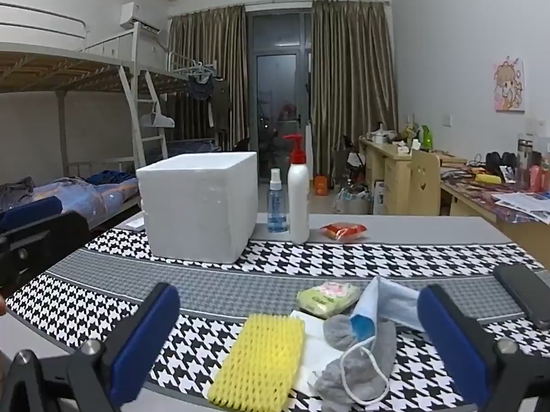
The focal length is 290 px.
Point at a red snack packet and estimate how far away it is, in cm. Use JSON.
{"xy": [342, 232], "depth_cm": 53.7}
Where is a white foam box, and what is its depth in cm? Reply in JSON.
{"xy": [200, 200], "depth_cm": 42.7}
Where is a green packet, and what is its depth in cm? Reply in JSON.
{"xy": [327, 299], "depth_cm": 34.3}
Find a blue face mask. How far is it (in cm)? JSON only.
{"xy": [384, 299], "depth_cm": 28.8}
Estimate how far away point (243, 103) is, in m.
3.864
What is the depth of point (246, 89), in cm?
382.9
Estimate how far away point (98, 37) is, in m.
2.206
